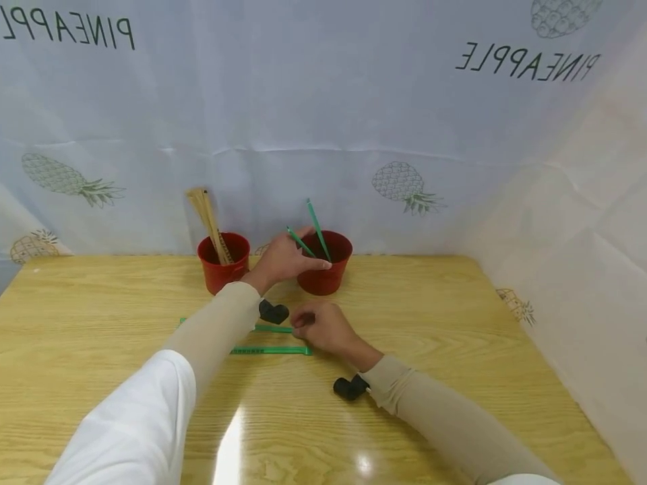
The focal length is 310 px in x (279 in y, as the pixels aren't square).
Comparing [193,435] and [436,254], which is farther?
[436,254]

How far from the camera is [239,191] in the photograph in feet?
1.829

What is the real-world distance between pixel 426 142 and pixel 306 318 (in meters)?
0.395

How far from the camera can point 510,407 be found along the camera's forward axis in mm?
535

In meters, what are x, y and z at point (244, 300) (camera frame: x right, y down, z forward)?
(-0.107, 0.088, 0.409)

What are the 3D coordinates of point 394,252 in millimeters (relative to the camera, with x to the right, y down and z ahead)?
(168, 28, 769)

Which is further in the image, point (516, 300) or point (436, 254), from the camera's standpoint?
point (436, 254)

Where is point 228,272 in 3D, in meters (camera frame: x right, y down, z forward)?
(-0.174, 0.061, 0.551)

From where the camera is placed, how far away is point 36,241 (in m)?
0.567

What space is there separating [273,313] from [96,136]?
0.408 meters

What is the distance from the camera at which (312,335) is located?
19.60 inches

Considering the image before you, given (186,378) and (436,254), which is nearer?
(186,378)

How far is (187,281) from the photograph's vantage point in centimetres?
61.7

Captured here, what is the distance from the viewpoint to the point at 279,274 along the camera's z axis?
1.571 ft

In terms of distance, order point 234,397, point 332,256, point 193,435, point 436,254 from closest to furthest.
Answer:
point 193,435 → point 234,397 → point 332,256 → point 436,254

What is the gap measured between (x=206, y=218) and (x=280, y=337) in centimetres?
27.7

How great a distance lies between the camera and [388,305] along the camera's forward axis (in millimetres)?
651

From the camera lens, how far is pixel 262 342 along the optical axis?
0.545 metres

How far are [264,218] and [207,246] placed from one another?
13.0 centimetres

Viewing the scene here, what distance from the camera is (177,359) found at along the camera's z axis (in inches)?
12.16

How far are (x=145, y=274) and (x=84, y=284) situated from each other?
11.5cm

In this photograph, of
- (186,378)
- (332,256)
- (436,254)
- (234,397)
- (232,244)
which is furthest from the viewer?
(436,254)

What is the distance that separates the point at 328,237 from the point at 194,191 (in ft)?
0.886
